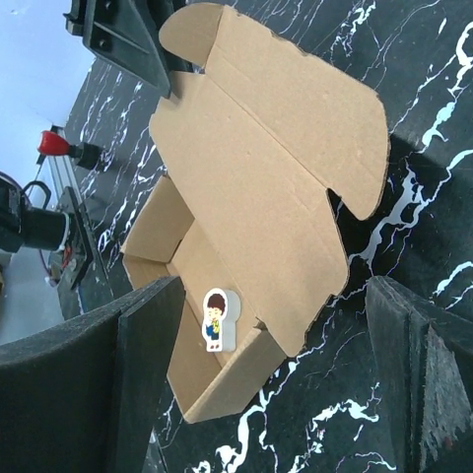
The small eraser has a width of 3 cm.
Of the cardboard seen at 254,135 and the small eraser, the camera is closer to the cardboard.
The real-world length of the small eraser comes to approximately 5 cm.
